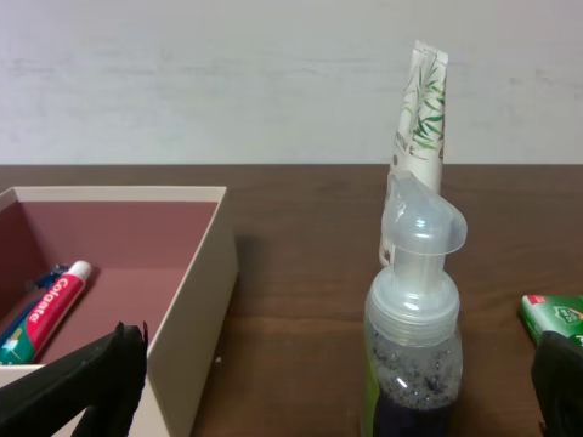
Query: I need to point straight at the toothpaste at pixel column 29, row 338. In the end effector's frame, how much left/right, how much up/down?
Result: left 23.1 centimeters, then down 13.2 centimeters
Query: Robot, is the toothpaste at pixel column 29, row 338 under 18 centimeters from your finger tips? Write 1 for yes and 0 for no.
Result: 0
